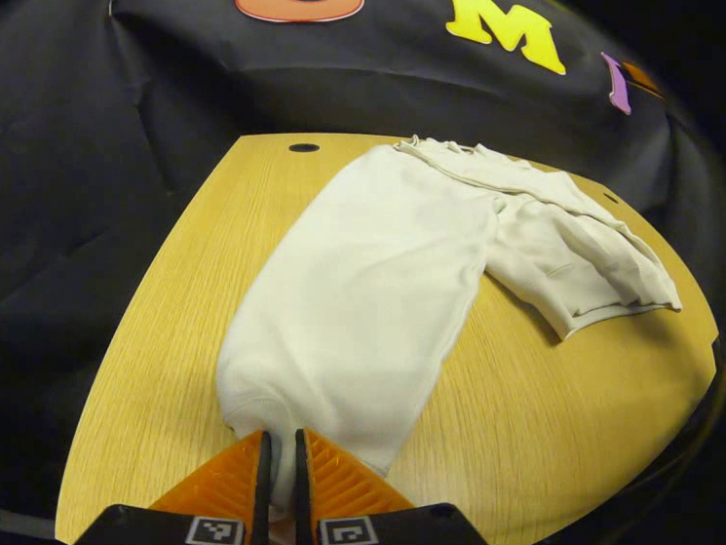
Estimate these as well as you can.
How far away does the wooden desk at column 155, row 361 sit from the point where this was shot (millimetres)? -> 142
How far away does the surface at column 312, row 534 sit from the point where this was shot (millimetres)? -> 55
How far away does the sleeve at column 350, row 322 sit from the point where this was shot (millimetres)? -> 179
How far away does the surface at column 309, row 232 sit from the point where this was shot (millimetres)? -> 238
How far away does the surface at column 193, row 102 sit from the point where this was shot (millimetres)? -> 499
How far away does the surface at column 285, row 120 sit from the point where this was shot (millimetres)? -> 581
